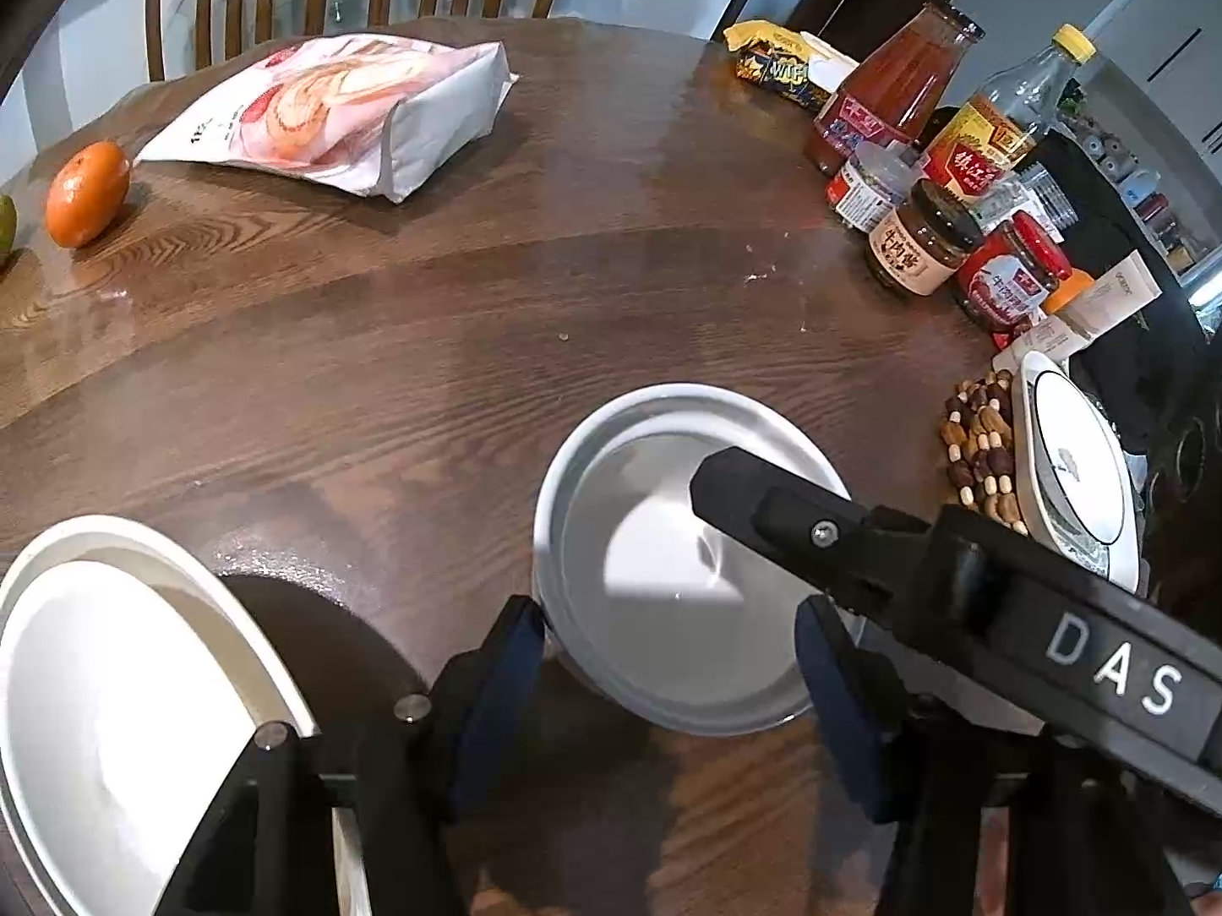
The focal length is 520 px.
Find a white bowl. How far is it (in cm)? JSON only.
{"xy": [673, 618], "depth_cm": 14.2}
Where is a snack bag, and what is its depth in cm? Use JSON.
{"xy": [363, 114], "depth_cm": 13.6}
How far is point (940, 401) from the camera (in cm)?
27.6
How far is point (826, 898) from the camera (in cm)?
14.0
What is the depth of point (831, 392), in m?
0.238
